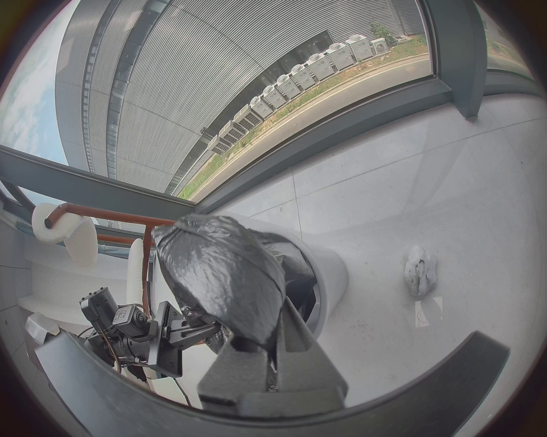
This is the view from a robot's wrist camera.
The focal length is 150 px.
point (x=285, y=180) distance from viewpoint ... 565 mm
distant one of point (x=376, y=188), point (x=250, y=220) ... point (x=250, y=220)
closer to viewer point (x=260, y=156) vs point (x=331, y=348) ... point (x=331, y=348)
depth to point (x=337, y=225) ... 408 mm
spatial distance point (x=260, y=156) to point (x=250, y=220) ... 283 mm
